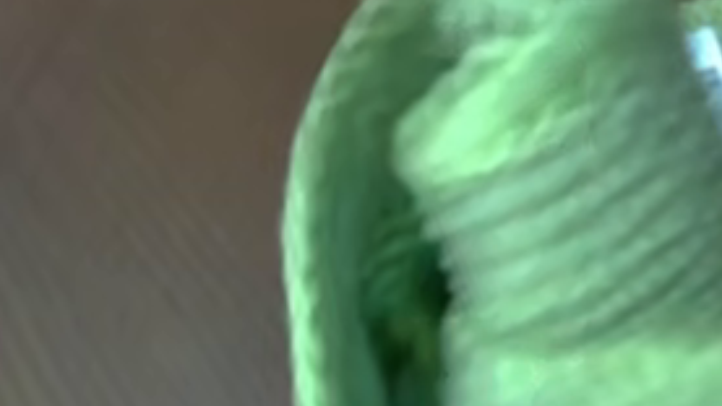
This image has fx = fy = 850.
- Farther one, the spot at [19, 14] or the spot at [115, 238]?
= spot at [19, 14]
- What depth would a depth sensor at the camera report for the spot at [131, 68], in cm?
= 24.0
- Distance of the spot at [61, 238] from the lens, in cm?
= 23.2
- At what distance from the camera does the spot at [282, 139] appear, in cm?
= 20.6
